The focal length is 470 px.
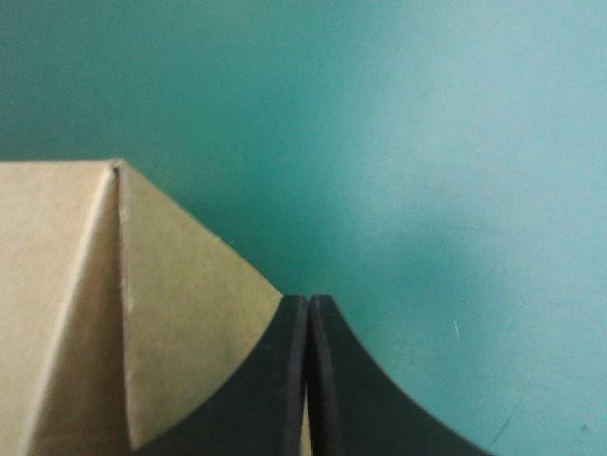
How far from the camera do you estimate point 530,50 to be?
9.82 inches

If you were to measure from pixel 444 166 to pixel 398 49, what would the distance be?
7.2cm

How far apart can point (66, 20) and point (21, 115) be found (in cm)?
7.4

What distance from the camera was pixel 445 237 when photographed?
25.7 cm

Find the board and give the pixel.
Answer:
[171,313]

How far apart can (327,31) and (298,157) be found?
76 millimetres

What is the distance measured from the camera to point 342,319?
0.342ft

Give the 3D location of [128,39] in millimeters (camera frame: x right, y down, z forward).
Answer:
(-117, -112, 317)

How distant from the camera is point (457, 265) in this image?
0.254 metres

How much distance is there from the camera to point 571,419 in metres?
0.239

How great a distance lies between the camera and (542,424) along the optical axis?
9.51 inches

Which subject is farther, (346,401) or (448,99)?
(448,99)

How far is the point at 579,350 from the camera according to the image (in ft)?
0.784

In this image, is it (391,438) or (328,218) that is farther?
(328,218)

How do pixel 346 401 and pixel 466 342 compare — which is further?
pixel 466 342

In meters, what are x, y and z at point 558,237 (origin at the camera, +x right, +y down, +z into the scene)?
(0.131, 0.016, 0.243)

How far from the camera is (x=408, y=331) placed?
25.8 centimetres

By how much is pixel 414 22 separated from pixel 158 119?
169mm
